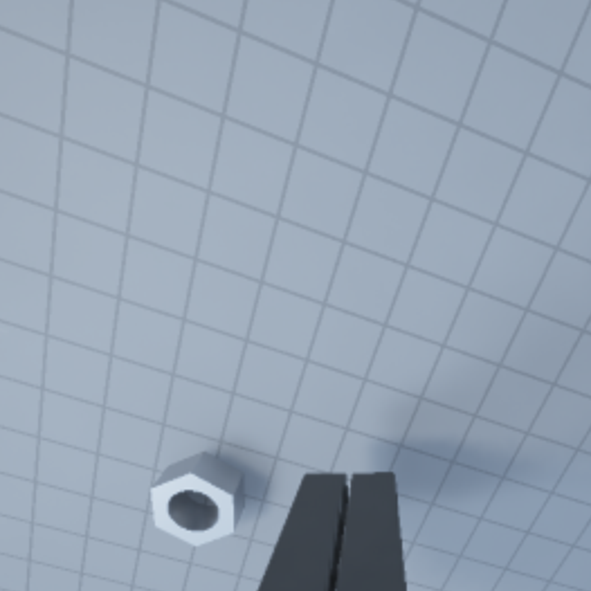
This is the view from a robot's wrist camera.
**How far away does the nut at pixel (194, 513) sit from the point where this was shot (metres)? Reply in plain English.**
The nut at pixel (194, 513) sits 0.109 m from the camera.

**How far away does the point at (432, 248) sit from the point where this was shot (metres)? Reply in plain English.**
The point at (432, 248) sits 0.090 m from the camera.

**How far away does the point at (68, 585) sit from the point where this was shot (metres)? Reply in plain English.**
The point at (68, 585) sits 0.126 m from the camera.

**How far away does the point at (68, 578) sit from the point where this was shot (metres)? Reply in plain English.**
The point at (68, 578) sits 0.125 m from the camera.

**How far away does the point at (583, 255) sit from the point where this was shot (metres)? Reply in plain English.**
The point at (583, 255) sits 0.085 m from the camera.

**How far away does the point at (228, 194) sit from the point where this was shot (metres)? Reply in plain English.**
The point at (228, 194) sits 0.095 m from the camera.

